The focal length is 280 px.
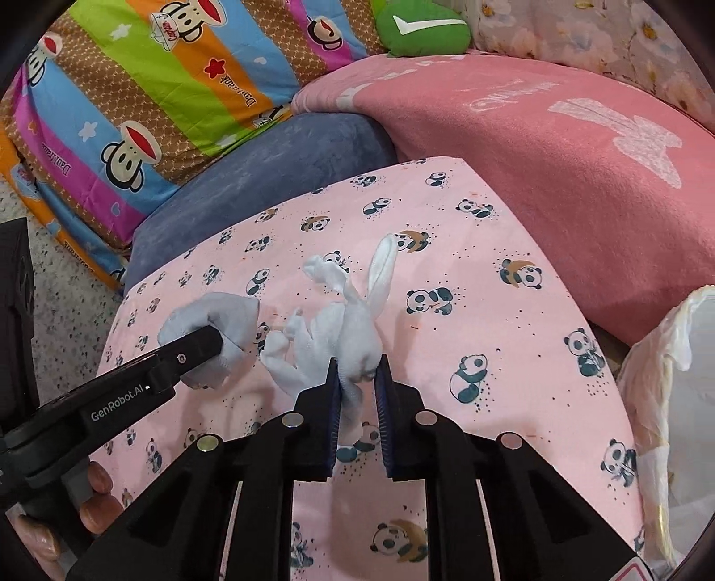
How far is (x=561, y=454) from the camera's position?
4.24 inches

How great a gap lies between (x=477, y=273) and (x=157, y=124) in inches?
34.78

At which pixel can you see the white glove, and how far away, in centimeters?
[353, 330], 11.3 centimeters

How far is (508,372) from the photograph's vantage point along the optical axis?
0.149 metres

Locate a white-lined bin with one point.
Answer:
[670,358]

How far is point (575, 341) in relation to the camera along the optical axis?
141mm

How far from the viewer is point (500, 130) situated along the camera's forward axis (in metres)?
0.274

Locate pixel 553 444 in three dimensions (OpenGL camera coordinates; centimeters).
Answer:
(11.1, -8.2, -11.3)

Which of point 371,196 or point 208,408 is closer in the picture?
point 208,408

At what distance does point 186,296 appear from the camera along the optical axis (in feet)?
1.023

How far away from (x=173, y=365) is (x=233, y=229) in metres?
0.309

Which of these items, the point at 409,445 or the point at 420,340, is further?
the point at 420,340

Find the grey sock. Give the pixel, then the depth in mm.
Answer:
(213, 322), 153 mm

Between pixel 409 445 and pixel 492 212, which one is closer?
pixel 409 445

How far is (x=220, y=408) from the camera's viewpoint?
0.649 ft

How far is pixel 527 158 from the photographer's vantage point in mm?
265

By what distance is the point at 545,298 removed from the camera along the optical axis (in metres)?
0.166

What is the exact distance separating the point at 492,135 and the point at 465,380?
320 millimetres

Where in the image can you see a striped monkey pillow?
(134,90)

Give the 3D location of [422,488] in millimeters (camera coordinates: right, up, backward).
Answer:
(36, -105, -127)

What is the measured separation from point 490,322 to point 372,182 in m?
0.229
